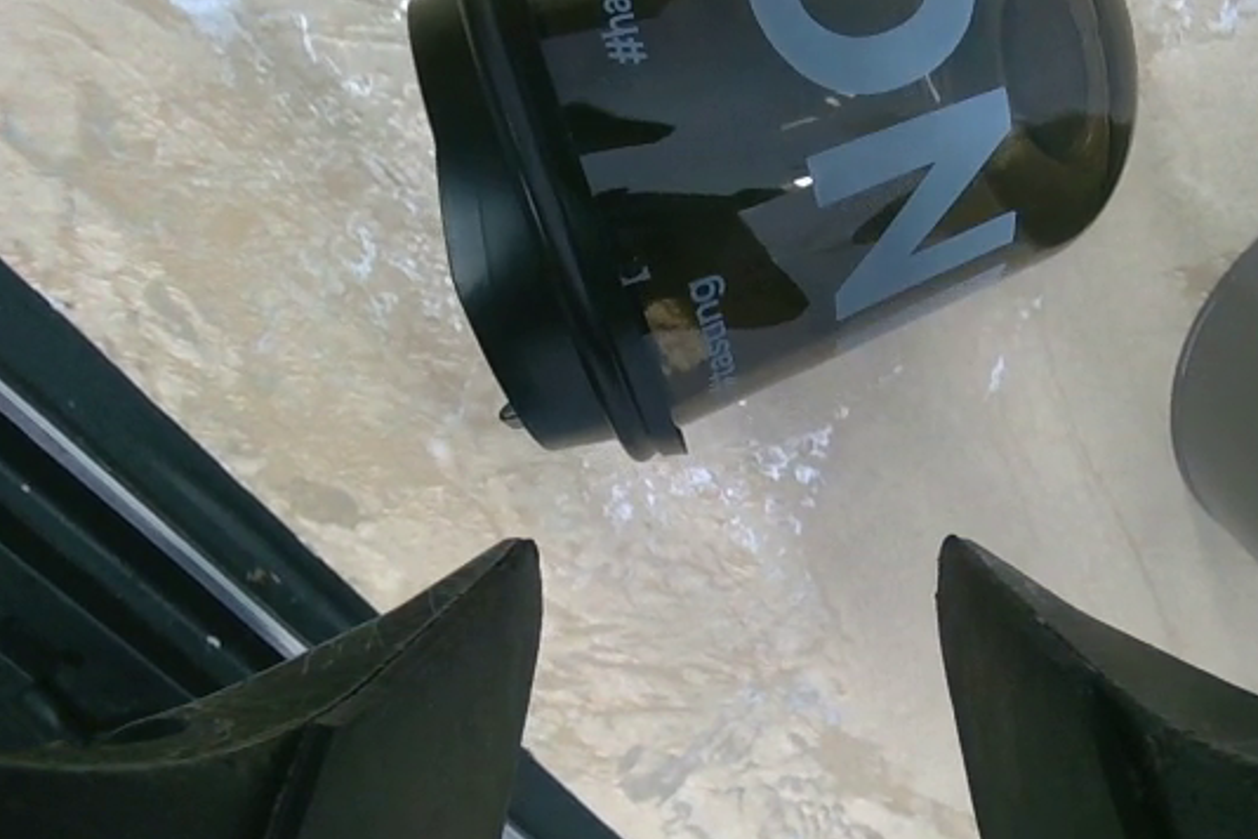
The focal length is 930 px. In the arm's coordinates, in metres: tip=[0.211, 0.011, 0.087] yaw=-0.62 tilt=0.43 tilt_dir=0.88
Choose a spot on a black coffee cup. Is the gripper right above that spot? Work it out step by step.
Black coffee cup: at (776, 152)
Going straight down, the gripper lands at: (730, 373)
Error right in the image ≈ 0.006 m
Error up in the image ≈ 0.062 m
Image right, in the arm's axes = (cos(yaw), sin(yaw)) = (cos(-0.62), sin(-0.62)) = (0.814, -0.581)
Image up, in the arm's axes = (-sin(yaw), cos(yaw)) = (0.581, 0.814)
Move = error right × image right + error up × image up = 0.006 × (0.814, -0.581) + 0.062 × (0.581, 0.814) = (0.041, 0.047) m
Target = tip + move = (0.211, 0.011) + (0.041, 0.047) = (0.252, 0.058) m
Distance to move = √(0.041² + 0.047²) = 0.062 m
Lined up (within 0.02 m)? 0.062 ≥ 0.02, so no
